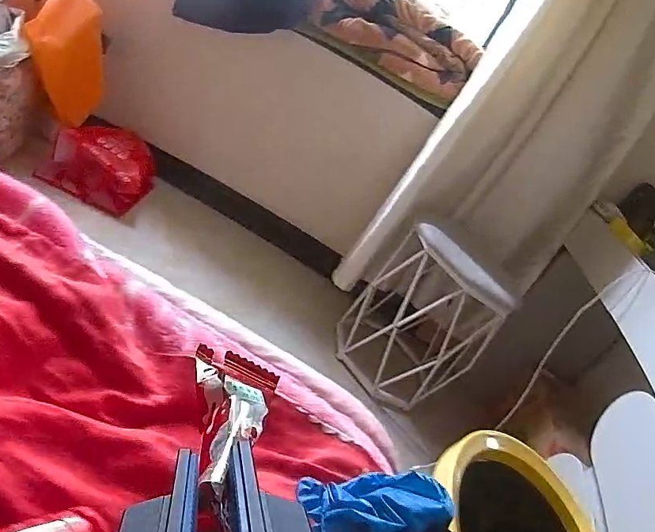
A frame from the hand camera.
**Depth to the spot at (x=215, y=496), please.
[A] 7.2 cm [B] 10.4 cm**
[B] 10.4 cm

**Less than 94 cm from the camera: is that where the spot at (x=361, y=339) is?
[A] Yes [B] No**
[B] No

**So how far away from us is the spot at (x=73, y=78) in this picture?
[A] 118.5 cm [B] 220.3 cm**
[A] 118.5 cm

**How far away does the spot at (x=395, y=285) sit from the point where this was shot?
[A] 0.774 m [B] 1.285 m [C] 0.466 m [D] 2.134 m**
[B] 1.285 m

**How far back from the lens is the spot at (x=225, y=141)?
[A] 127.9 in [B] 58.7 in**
[B] 58.7 in

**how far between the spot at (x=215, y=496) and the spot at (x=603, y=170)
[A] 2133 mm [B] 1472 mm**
[B] 1472 mm

